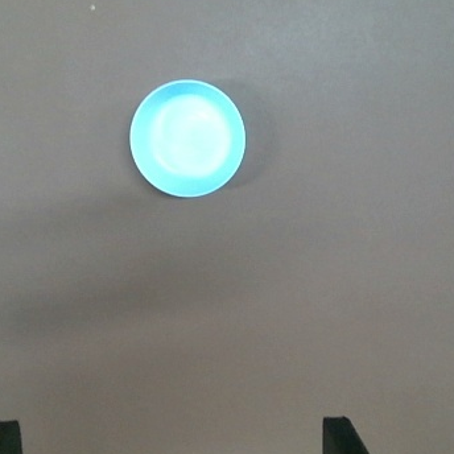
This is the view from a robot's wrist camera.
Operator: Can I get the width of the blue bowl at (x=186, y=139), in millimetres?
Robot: 125 millimetres.
